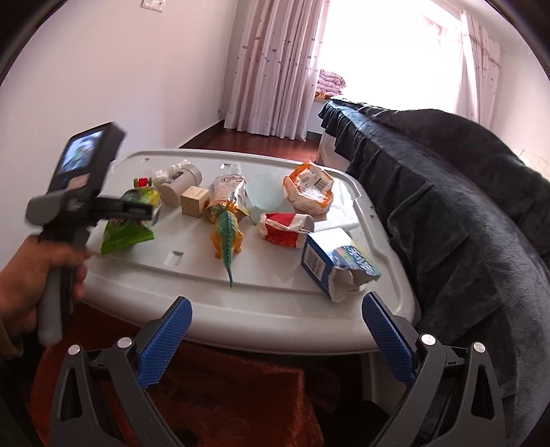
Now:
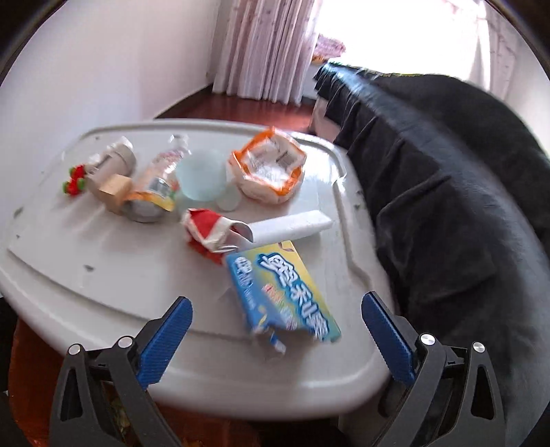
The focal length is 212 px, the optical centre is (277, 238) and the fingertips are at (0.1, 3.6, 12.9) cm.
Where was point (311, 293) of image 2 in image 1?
[359, 252]
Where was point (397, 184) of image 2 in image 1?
[399, 197]
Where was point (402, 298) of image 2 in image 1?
[412, 274]
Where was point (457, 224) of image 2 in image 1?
[440, 214]
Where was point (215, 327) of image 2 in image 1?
[297, 286]
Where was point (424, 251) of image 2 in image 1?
[422, 238]
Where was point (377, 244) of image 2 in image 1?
[389, 239]
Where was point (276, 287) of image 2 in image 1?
[341, 248]
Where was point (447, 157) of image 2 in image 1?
[431, 173]
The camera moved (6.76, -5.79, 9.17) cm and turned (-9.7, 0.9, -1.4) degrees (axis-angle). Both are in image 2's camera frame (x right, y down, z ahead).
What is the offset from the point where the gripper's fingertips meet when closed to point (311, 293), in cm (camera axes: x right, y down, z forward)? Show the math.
Match in image 1: (359, 252)
Lens distortion: small
With the camera's turn undone = (359, 252) rotated by (9.7, -0.9, 1.4) degrees = (355, 218)
Disparity in y = 218 - 293 = -75 px
Pixels from centre = 218 - 238 = -20 px
Depth = (focal length * move down - pixels from centre * move ahead) / disparity = (212 * (-5.79) - (-20) * 9.17) / (-75) = (-1227.48 - (-183.4)) / (-75) = -1044.08 / (-75) = 13.9 cm
Right of the camera = (x - centre x) * depth / focal length = (311 - 277) * 13.9 / 212 = 2.2 cm
Down from the camera = (y - centre y) * depth / focal length = (293 - 238) * 13.9 / 212 = 3.6 cm
Offset = (right, down, depth) - fingertips = (2.2, 3.6, 13.9) - (0.1, 3.6, 12.9) = (2.1, 0.0, 1.0) cm
Between the fingers? maybe
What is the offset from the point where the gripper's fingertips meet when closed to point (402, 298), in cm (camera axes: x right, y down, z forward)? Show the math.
Match in image 1: (412, 274)
Lens distortion: noticeable, but triangulation still works here
With the camera's turn undone = (412, 274) rotated by (9.7, -0.9, 1.4) degrees = (405, 241)
Disparity in y = 241 - 298 = -57 px
Pixels from centre = 241 - 238 = 3 px
Depth = (focal length * move down - pixels from centre * move ahead) / disparity = (212 * (-5.79) - 3 * 9.17) / (-57) = (-1227.48 - 27.51) / (-57) = -1254.99 / (-57) = 22.0 cm
Right of the camera ≈ 15.4 cm
Down from the camera ≈ 7.4 cm
Offset = (right, down, depth) - fingertips = (15.4, 7.4, 22.0) - (0.1, 3.6, 12.9) = (15.3, 3.8, 9.1) cm
Between the fingers? no
